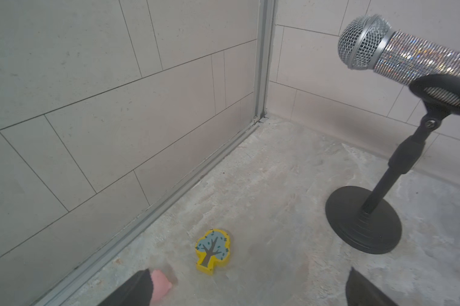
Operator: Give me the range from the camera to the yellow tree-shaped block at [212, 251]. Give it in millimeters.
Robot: About 271 mm.
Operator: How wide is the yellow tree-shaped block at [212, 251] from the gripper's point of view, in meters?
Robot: Best guess: 0.046 m.
